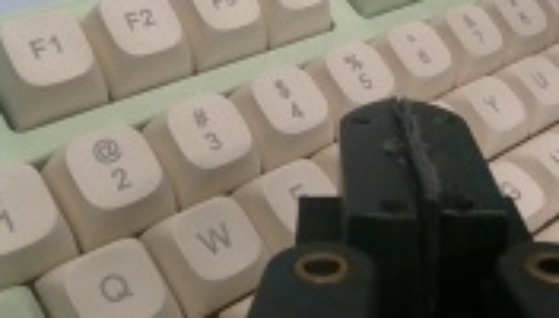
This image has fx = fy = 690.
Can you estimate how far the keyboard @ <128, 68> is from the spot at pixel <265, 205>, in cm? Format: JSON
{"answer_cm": 3.7}
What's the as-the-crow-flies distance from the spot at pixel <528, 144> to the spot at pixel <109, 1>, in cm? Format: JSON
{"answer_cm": 9.6}
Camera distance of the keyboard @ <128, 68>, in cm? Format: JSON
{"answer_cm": 13.3}
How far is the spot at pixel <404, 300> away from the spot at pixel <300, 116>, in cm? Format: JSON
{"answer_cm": 6.3}
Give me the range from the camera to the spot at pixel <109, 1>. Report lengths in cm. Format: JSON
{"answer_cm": 13.5}
